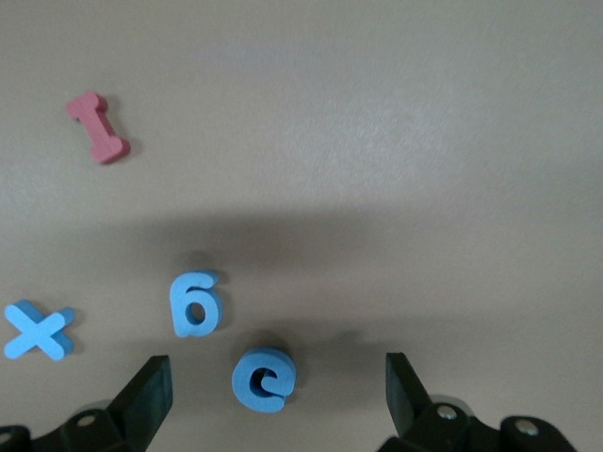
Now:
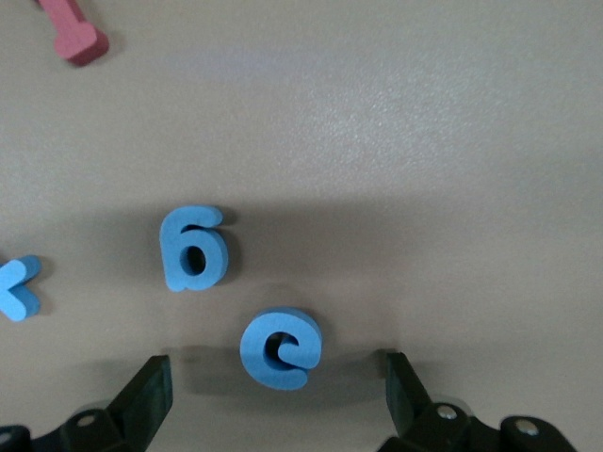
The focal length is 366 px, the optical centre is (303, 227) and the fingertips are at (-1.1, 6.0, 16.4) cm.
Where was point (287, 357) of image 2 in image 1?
[268, 387]
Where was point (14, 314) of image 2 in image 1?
[54, 354]
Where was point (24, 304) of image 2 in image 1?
[62, 347]
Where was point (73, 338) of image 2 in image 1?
[99, 372]
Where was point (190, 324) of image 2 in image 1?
[193, 361]
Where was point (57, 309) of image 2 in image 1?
[87, 349]
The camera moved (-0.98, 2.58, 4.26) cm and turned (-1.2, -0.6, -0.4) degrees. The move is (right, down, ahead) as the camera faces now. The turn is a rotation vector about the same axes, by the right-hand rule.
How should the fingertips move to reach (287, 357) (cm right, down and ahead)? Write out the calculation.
Match in image 1: (268, 387)
Lens distortion: small
Without the rotation = (268, 387) rotated by (1.2, 0.6, 0.4) degrees = (271, 378)
Disparity in y = 378 - 357 = 21 px
Pixels from centre = 378 - 227 = 151 px
Depth = (focal length * move down - pixels from centre * move ahead) / disparity = (366 * 2.58 - 151 * 4.26) / 21 = (944.28 - 643.26) / 21 = 301.02 / 21 = 14.3 cm
Right of the camera = (x - centre x) * depth / focal length = (287 - 303) * 14.3 / 366 = -0.6 cm
Down from the camera = (y - centre y) * depth / focal length = (357 - 227) * 14.3 / 366 = 5.1 cm
From the fingertips = (right, down, depth) - fingertips = (-0.6, 5.1, 14.3) - (-1.1, 6.0, 16.4) = (0.5, -0.9, -2.1) cm
Would closing now pinch that exact spot? maybe
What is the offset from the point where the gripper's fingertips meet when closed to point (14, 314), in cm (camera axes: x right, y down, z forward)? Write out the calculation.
Match in image 1: (54, 354)
Lens distortion: small
Without the rotation = (54, 354) rotated by (1.2, 0.6, 0.4) degrees = (60, 343)
Disparity in x = 60 - 14 = 46 px
Pixels from centre = 60 - 303 = -243 px
Depth = (focal length * move right - pixels from centre * move ahead) / disparity = (366 * (-0.98) - (-243) * 4.26) / 46 = (-358.68 - (-1035.18)) / 46 = 676.5 / 46 = 14.7 cm
Right of the camera: about -11.8 cm
Down from the camera: about 3.6 cm
From the fingertips = (right, down, depth) - fingertips = (-11.8, 3.6, 14.7) - (-1.1, 6.0, 16.4) = (-10.7, -2.4, -1.7) cm
Would closing now pinch that exact spot? no
